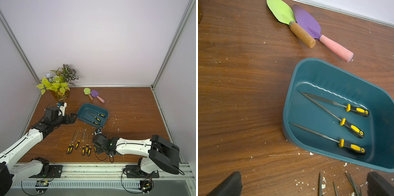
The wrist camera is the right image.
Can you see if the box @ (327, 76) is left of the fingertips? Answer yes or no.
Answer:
no
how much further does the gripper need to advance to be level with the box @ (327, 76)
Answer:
223 millimeters
